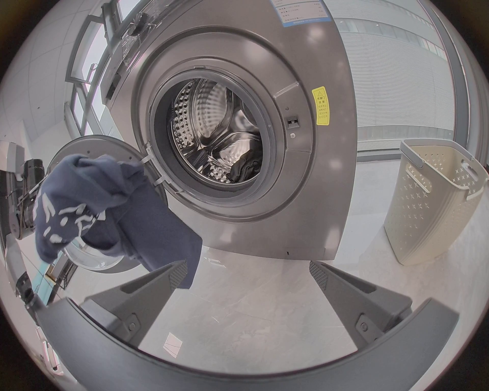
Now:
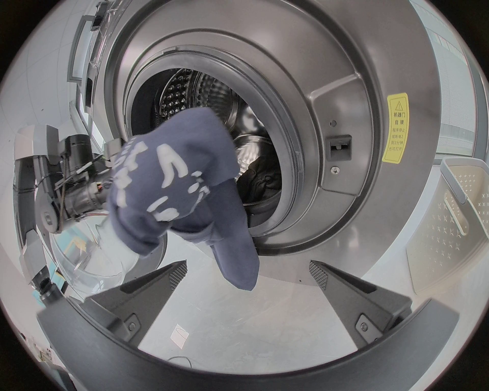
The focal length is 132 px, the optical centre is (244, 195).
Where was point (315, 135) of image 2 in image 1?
[279, 116]
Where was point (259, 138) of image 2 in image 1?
[248, 135]
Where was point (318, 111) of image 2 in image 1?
[279, 103]
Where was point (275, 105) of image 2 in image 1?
[257, 101]
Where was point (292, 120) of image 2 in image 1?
[266, 109]
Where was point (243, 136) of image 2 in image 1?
[236, 133]
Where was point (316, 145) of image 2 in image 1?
[280, 122]
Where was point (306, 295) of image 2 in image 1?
[295, 270]
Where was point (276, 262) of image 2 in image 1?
[265, 230]
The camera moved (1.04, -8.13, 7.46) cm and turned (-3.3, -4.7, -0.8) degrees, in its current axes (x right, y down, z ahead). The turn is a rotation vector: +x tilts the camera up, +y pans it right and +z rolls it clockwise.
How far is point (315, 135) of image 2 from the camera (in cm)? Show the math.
Same point in image 1: (279, 116)
Lens distortion: too large to triangulate
Estimated depth ≈ 9.6 cm
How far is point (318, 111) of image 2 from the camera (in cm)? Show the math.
Same point in image 1: (279, 103)
Lens distortion: too large to triangulate
Estimated depth ≈ 8.2 cm
